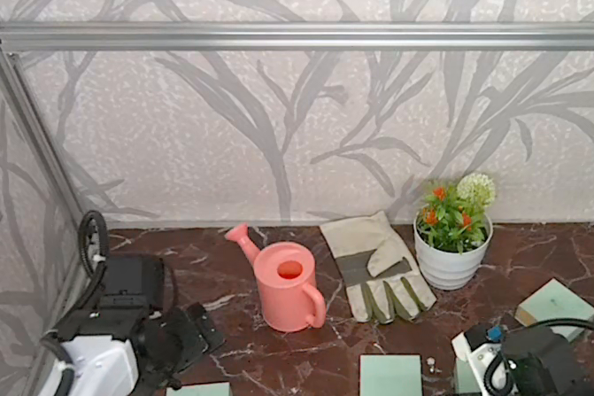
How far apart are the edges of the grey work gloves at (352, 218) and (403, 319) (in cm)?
23.9
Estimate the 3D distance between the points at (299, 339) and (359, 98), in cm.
40.8
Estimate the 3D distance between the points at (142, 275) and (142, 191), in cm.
56.1
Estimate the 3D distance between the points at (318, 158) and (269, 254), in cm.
23.3
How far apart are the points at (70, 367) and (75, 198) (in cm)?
74.5
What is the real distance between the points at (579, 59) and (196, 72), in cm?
60.2
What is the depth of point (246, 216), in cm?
127.1
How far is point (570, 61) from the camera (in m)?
1.025
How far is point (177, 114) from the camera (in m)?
1.087
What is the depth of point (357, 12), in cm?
95.7
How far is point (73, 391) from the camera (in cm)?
53.8
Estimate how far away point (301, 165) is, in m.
1.174
